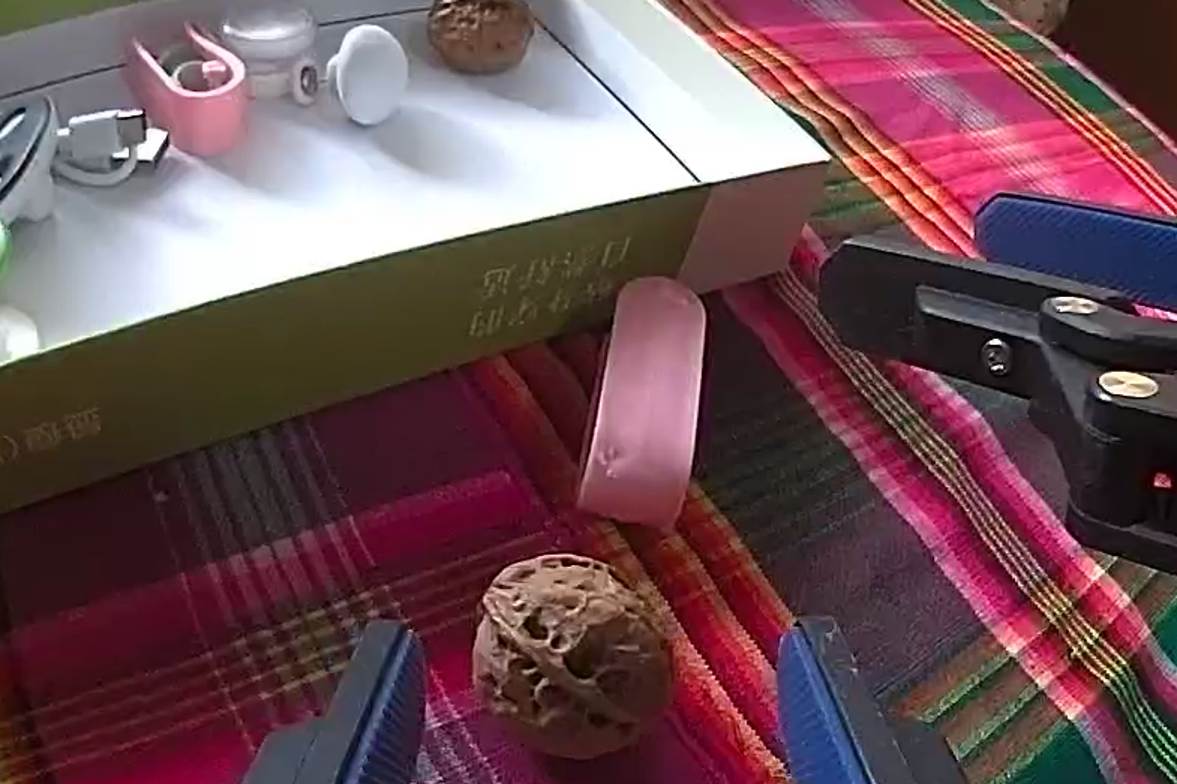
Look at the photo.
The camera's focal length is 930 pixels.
To centre the box near (240, 387) in a zoomed-in view, which direction should the image itself be dragged, right or left?
Options: left | right
Answer: right
Sorting by position in the frame with the lowest in the image listed first, which of the loose walnut or the white knob comes first?
Options: the loose walnut | the white knob
Answer: the loose walnut
Name the side of the loose walnut where the pink clip is, left or right.
Options: right | left
Answer: left
After img = np.fliplr(img), which side of the white knob is the pink clip on, left or right?
Options: right | left
Answer: right
Assuming x increases rightward, does the white knob have a larger x-coordinate than the image's centre pixel?
Options: no | yes
Answer: no
Cropping slivers off the image's upper edge, which object is lost sooner, the loose walnut or the pink clip?
Options: the pink clip | the loose walnut
Answer: the pink clip
